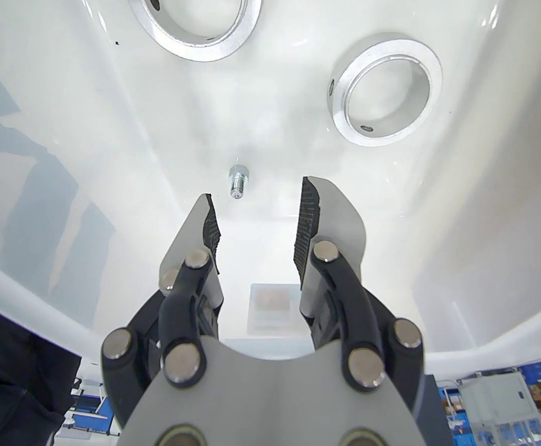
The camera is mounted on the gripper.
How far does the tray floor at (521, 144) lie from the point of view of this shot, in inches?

4.8

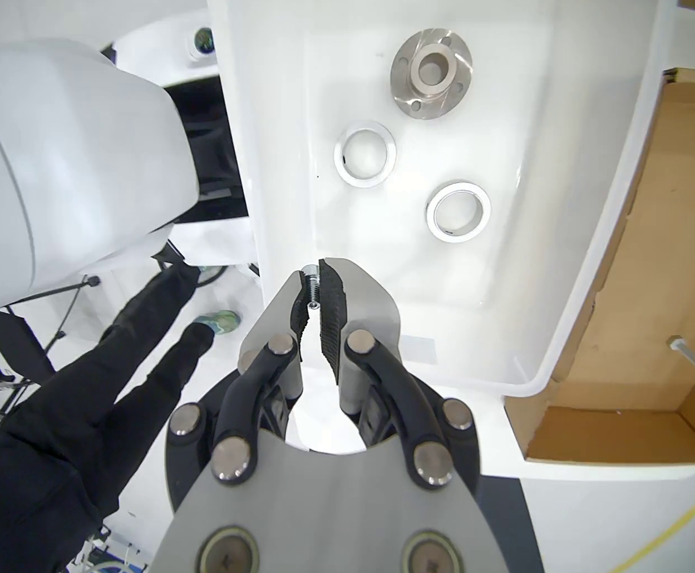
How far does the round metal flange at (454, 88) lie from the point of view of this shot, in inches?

6.9

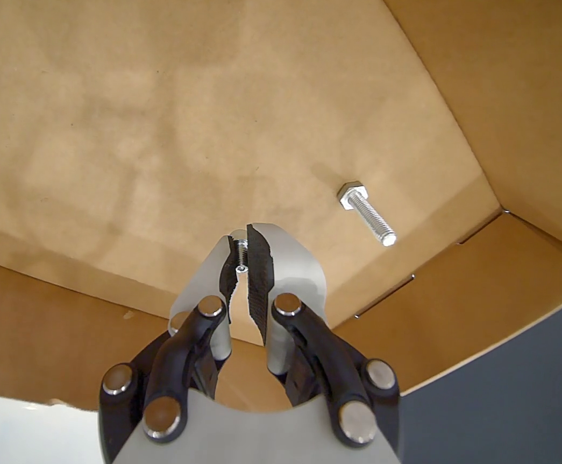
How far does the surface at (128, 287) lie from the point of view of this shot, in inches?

5.9

